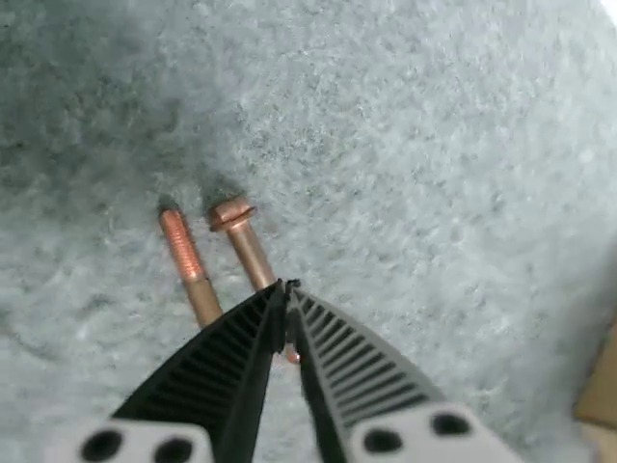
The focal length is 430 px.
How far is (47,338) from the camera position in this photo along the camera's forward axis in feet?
0.48

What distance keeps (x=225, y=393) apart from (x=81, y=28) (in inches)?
5.79

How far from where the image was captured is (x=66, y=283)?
150mm

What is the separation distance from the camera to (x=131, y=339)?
158 mm

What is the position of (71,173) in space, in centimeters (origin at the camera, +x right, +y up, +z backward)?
(-8.4, 2.0, -15.5)

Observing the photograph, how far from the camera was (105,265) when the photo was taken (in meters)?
0.16

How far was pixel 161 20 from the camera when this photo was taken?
0.576 feet

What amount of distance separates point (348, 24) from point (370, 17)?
0.60 inches

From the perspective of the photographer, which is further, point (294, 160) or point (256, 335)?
point (294, 160)

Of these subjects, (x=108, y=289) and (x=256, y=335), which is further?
(x=108, y=289)

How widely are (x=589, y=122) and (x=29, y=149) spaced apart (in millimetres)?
330

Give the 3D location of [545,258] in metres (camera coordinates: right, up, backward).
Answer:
(0.144, -0.017, -0.266)

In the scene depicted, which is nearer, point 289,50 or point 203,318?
point 203,318

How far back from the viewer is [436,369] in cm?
21.9

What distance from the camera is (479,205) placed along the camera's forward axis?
24.5 cm

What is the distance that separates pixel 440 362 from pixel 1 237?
195 mm

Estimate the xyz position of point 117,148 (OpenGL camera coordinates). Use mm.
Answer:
(-71, 31, -163)

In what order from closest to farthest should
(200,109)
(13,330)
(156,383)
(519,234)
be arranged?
(156,383) < (13,330) < (200,109) < (519,234)

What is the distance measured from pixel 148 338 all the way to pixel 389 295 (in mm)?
111

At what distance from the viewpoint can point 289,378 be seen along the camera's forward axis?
0.604 feet

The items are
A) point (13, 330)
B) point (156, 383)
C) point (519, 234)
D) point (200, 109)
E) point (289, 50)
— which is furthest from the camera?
point (519, 234)

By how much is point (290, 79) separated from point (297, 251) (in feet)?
0.26

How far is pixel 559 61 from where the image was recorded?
0.29m
